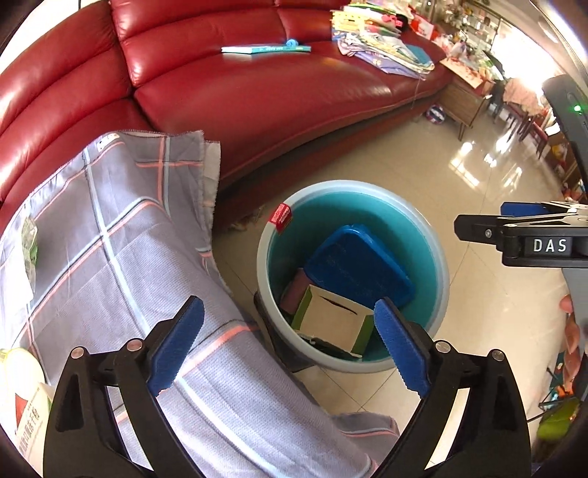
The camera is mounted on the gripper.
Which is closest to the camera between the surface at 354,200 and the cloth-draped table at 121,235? That's the cloth-draped table at 121,235.
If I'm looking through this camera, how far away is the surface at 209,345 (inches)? Around 5.3 in.
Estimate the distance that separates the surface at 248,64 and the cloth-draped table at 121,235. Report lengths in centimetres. I'd say 61.7 cm.
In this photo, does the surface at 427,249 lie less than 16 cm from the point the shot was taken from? No.
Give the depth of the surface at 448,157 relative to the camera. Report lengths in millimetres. The surface at 448,157 sits about 1063 mm away.
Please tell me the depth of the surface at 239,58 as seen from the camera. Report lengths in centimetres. I'd estimate 54.5 cm.
